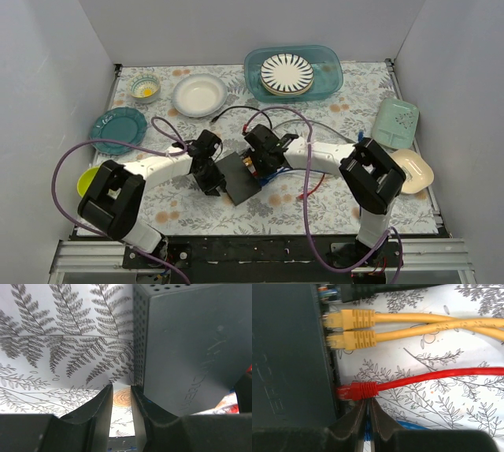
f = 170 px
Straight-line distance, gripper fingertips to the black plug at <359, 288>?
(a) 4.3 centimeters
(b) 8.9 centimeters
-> (b)
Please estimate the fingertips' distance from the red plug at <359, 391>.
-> 2.2 centimeters
